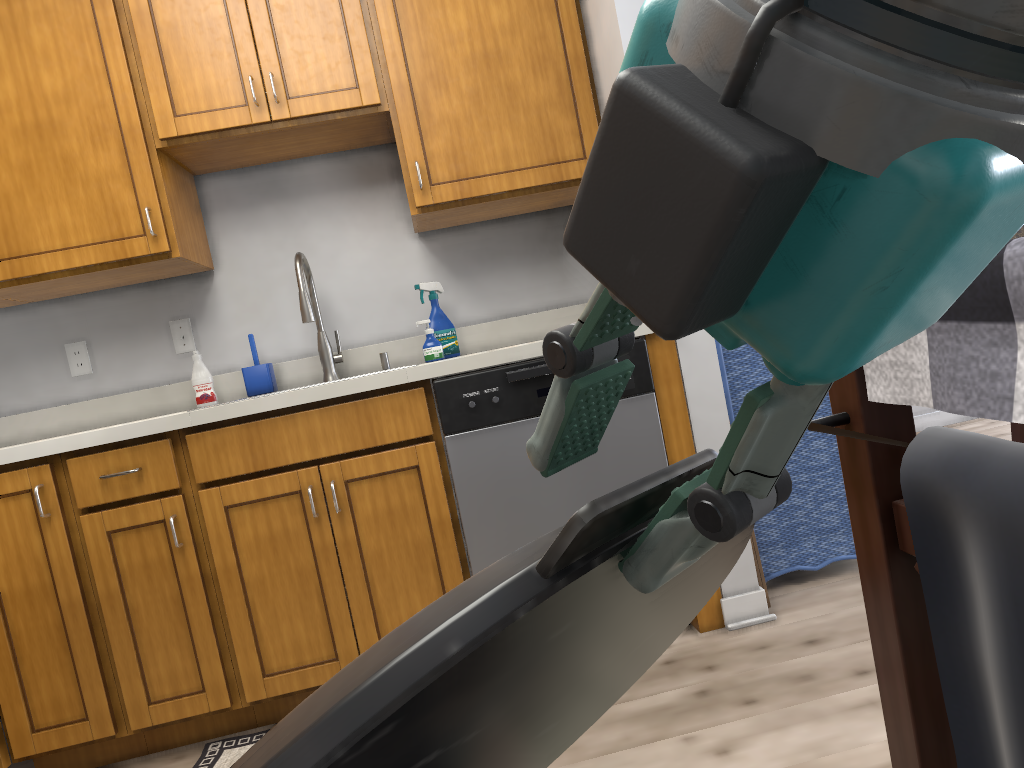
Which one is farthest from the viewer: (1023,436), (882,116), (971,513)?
(1023,436)

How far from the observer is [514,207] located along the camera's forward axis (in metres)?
2.292

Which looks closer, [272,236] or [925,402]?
[925,402]

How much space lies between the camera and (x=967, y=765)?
44.9cm

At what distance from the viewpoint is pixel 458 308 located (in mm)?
2430

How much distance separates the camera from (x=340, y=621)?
1825mm

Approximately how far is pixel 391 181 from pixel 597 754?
188.2cm

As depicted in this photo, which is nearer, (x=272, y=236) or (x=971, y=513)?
(x=971, y=513)

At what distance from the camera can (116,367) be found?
7.594 ft

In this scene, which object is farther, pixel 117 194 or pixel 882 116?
pixel 117 194

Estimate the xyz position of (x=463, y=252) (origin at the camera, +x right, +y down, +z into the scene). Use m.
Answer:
(-0.174, -0.473, 2.423)

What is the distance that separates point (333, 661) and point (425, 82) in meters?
1.713

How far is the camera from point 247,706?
1829 millimetres

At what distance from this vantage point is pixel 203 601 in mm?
1785

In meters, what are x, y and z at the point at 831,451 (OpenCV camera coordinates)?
(0.997, 0.211, 2.103)

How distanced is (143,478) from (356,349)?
0.832 metres

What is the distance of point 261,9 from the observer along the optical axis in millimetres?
2002

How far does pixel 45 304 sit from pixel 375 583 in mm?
1522

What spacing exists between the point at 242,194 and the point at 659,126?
250.4 centimetres

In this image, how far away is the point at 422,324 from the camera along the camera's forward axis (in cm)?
241.8

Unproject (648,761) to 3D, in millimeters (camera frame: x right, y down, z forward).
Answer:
(290, 803, 1432)

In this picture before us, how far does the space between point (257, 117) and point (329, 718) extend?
7.112ft

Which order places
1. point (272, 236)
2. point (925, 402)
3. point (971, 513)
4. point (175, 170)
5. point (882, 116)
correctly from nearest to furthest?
point (882, 116) → point (971, 513) → point (925, 402) → point (175, 170) → point (272, 236)
